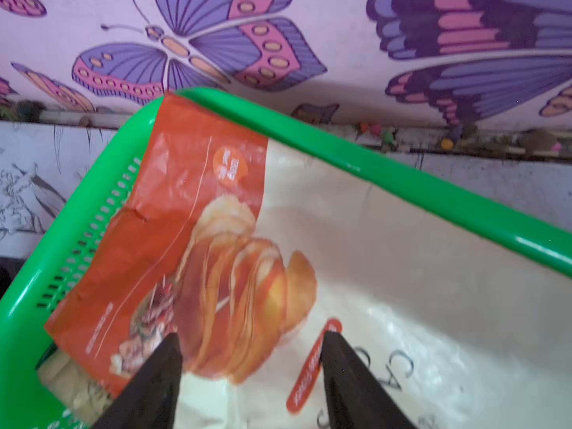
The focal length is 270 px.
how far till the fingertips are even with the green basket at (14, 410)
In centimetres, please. 3.2
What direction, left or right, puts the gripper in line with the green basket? left
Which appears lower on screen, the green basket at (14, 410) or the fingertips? the green basket at (14, 410)
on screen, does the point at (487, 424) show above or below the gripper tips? below
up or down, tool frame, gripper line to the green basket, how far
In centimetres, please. down by 10.2
